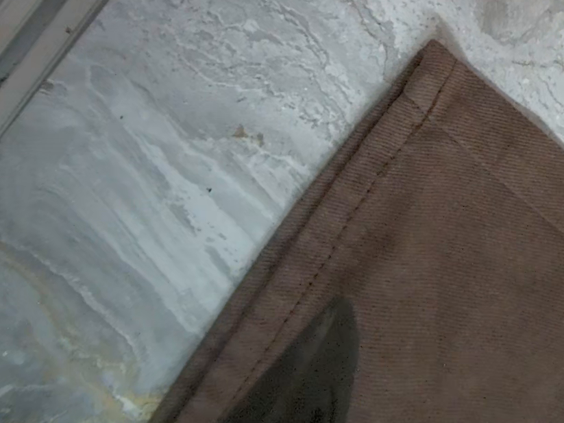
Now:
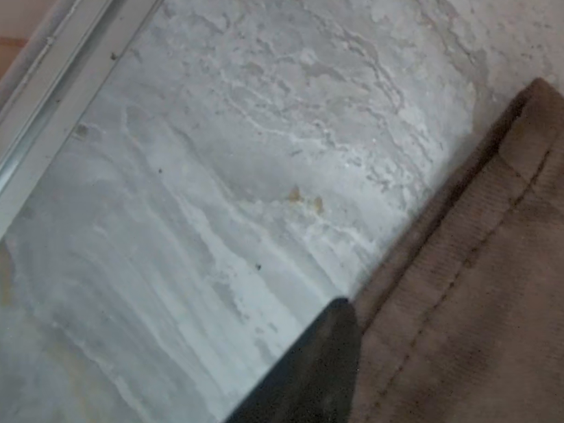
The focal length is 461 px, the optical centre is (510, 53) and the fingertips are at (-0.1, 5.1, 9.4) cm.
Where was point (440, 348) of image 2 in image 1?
[360, 238]
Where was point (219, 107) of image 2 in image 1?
[175, 65]
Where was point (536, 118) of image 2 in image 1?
[430, 67]
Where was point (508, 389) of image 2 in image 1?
[411, 263]
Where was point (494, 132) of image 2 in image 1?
[400, 80]
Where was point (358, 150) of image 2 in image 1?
[293, 97]
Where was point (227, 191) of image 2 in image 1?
[182, 131]
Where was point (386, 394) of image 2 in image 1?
[317, 276]
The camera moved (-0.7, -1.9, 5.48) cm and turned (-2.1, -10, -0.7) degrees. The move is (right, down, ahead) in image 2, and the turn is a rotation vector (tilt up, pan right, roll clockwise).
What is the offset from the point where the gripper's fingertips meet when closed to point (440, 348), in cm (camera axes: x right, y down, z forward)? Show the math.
Same point in image 1: (360, 238)
Lens distortion: small
Corrected for the turn = (360, 238) rotated by (2.1, 10, 0.7) degrees = (444, 210)
Shift in y = 210 - 348 = -138 px
Pixels from centre = 210 - 53 = 157 px
Depth = (focal length · move down - pixels from centre · move ahead) / shift = (461 · (-1.9) - 157 · 5.48) / (-138) = (-875.9 - 860.36) / (-138) = -1736.26 / (-138) = 12.6 cm
Right of the camera ≈ -1.9 cm
Down from the camera ≈ 7.5 cm
Offset = (right, down, depth) - fingertips = (-1.9, 7.5, 12.6) - (-0.1, 5.1, 9.4) = (-1.8, 2.4, 3.2) cm
Between the fingers? no
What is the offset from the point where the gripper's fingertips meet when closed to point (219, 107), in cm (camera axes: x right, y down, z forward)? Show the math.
Same point in image 1: (175, 65)
Lens distortion: small
Corrected for the turn = (175, 65) rotated by (2.1, 10, 0.7) degrees = (285, 44)
Shift in x = 285 - 219 = 66 px
Pixels from centre = 285 - 510 = -225 px
Depth = (focal length · move right - pixels from centre · move ahead) / shift = (461 · (-0.7) - (-225) · 5.48) / 66 = (-322.7 - (-1233)) / 66 = 910.3 / 66 = 13.8 cm
Right of the camera = (x - centre x) · depth / focal length = (219 - 510) · 13.8 / 461 = -8.7 cm
Down from the camera = (y - centre y) · depth / focal length = (107 - 53) · 13.8 / 461 = 1.6 cm
Offset = (right, down, depth) - fingertips = (-8.7, 1.6, 13.8) - (-0.1, 5.1, 9.4) = (-8.6, -3.5, 4.4) cm
Between the fingers? no
